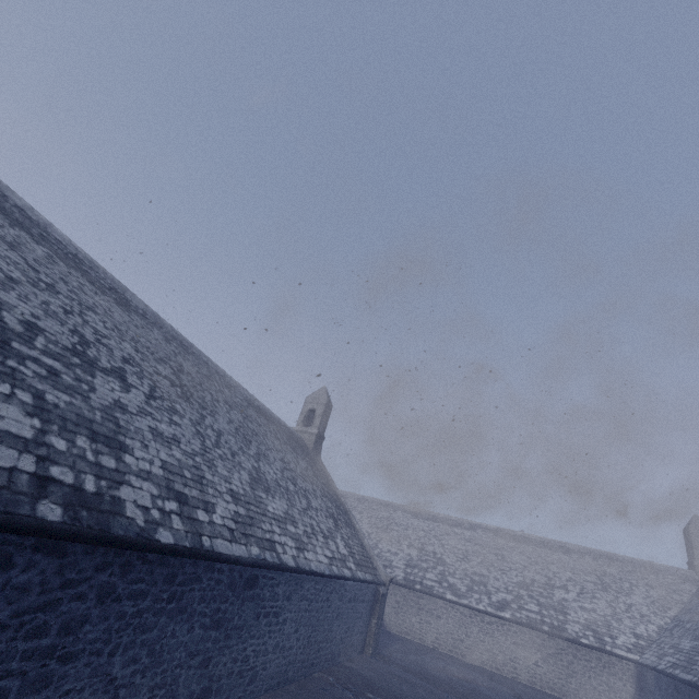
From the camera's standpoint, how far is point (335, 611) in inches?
510

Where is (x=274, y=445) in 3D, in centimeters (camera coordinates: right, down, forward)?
(-336, 429, 1570)

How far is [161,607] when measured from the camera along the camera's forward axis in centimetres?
611

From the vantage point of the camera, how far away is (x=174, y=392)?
396 inches

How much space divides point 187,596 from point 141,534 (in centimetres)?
204

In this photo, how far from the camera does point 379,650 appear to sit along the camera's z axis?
17578 mm

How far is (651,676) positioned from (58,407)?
94.8 ft

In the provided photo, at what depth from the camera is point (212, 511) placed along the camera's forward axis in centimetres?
786

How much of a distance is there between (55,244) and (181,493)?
25.8 ft

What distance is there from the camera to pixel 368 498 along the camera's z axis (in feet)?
116

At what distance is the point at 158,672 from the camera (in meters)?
6.13

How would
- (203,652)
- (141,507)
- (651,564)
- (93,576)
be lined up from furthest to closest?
1. (651,564)
2. (203,652)
3. (141,507)
4. (93,576)

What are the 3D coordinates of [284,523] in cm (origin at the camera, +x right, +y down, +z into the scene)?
(-207, 554, 1111)

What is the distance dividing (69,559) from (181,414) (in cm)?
496

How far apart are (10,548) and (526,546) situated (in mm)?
33640

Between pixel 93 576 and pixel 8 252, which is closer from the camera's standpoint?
pixel 93 576

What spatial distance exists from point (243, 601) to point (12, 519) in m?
5.81

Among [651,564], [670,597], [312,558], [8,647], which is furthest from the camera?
[651,564]

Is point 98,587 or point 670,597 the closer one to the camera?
point 98,587

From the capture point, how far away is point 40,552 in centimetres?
445

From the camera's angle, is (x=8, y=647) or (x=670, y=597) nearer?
(x=8, y=647)

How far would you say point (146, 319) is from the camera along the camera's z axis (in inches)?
479

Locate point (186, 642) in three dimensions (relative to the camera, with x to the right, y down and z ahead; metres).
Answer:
(-3.11, 5.58, 6.65)
